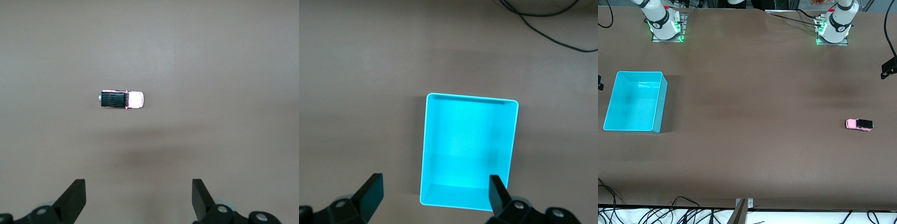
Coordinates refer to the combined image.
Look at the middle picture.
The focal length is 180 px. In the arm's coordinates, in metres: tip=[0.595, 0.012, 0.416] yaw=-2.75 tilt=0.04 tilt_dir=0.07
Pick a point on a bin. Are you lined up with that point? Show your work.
Bin: at (469, 140)
Spot straight below the gripper: (450, 117)
Offset right in the image ≈ 0.062 m
Offset up in the image ≈ -0.075 m
Image right, in the arm's axes = (cos(yaw), sin(yaw)) = (cos(-2.75), sin(-2.75)) = (-0.924, -0.382)
Image up, in the arm's axes = (-sin(yaw), cos(yaw)) = (0.382, -0.924)
Move = offset right * image right + offset up * image up = 0.062 * (-0.924, -0.382) + (-0.075) * (0.382, -0.924) = (-0.086, 0.046) m
New position = tip + move = (0.595, 0.012) + (-0.086, 0.046) = (0.509, 0.058) m
Distance to move = sqrt((-0.086)^2 + 0.046^2) = 0.098 m
Lined up (within 0.02 m)? 0.098 >= 0.02, so no
